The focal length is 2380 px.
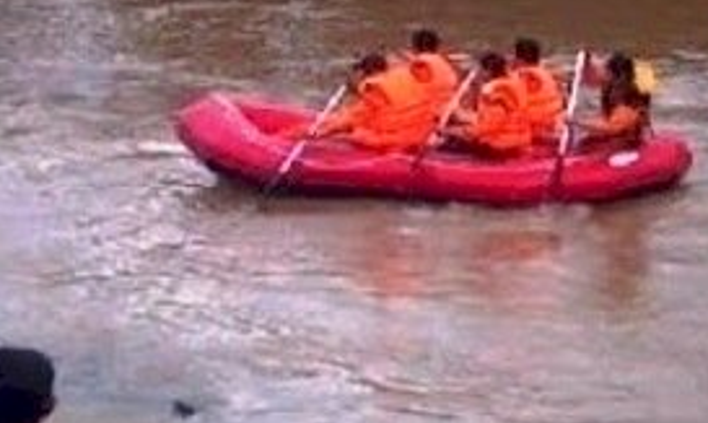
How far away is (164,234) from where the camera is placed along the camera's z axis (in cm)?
1412

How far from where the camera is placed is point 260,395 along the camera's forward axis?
1086 cm

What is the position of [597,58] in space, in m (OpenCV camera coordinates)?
(1.98, -1.24, 19.24)

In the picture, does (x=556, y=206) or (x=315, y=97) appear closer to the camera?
(x=556, y=206)

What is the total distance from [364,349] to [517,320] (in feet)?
3.20

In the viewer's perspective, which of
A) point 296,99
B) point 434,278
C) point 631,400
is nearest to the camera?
point 631,400

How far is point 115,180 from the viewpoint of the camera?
15.7 metres

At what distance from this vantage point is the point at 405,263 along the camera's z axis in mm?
13403

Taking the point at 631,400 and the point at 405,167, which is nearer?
the point at 631,400

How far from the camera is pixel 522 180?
568 inches

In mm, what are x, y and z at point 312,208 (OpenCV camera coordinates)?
(-255, -16, 14648)

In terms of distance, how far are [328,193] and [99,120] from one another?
3.69 m

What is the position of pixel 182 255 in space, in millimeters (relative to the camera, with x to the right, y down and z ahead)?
(-978, 252, 13612)

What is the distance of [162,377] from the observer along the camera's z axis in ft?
36.4

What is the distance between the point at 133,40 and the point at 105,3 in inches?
119

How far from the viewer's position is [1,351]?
5285 millimetres

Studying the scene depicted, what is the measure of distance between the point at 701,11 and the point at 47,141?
8.44 metres

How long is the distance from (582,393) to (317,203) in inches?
164

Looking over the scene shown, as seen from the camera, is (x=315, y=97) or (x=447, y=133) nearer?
(x=447, y=133)

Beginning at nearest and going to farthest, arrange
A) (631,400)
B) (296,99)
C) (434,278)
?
(631,400), (434,278), (296,99)

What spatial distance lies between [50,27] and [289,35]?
8.44ft

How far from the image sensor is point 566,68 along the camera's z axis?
19.5 meters

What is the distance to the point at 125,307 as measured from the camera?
1241 centimetres
